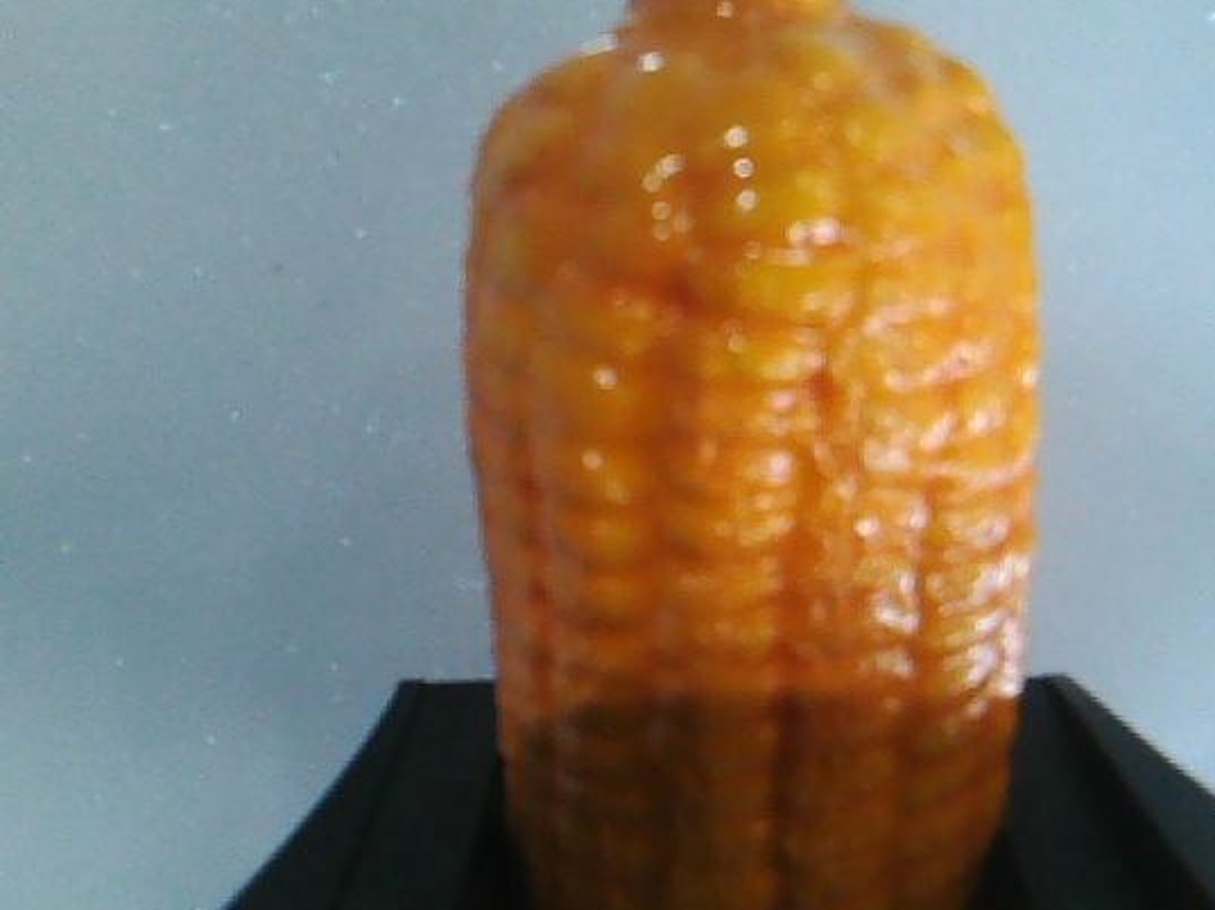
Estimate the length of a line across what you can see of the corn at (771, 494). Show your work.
Actual size ≈ 4.2 cm
Opposite edges: (480, 494), (1030, 494)
Size in the image = 1030 - 480 = 550 px
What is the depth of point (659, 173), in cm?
7.5
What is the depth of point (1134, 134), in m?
0.127
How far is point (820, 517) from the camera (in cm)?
7.8
